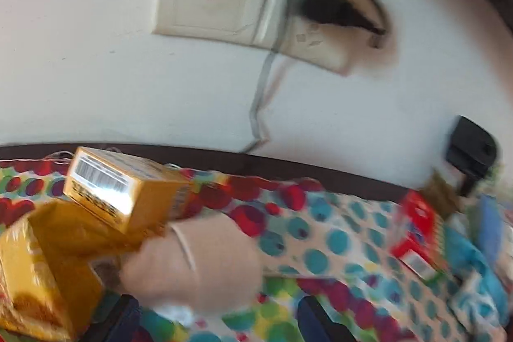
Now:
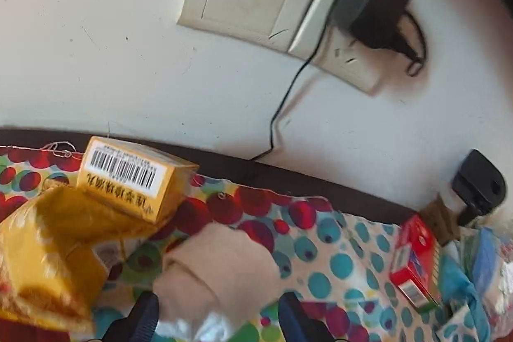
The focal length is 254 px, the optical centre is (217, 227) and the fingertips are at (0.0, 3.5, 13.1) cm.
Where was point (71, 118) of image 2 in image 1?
[68, 129]
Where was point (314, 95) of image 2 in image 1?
[289, 83]
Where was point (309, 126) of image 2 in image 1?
[291, 114]
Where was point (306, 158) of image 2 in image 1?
[294, 146]
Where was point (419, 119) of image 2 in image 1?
[396, 91]
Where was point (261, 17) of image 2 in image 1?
[225, 17]
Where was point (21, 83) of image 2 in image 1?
[22, 101]
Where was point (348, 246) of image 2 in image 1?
[343, 223]
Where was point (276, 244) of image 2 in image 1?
[268, 225]
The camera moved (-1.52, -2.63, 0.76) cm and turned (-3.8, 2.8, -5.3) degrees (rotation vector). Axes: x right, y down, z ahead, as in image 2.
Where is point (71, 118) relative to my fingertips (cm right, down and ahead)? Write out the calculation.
Match in image 1: (68, 129)
Lens distortion: too large to triangulate
Estimated depth ≈ 20.0 cm
Right of the camera ≈ -14.1 cm
Down from the camera ≈ -10.6 cm
From the fingertips = (right, down, depth) - fingertips = (-14.1, -10.6, 20.0) - (0.0, 3.5, 13.1) = (-14.1, -14.1, 6.9) cm
Between the fingers? no
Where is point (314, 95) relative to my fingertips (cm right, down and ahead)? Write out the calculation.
Match in image 1: (289, 83)
Lens distortion: too large to triangulate
Estimated depth ≈ 18.6 cm
Right of the camera ≈ 8.4 cm
Down from the camera ≈ -11.3 cm
From the fingertips = (right, down, depth) - fingertips = (8.4, -11.3, 18.6) - (0.0, 3.5, 13.1) = (8.4, -14.8, 5.5) cm
Between the fingers? no
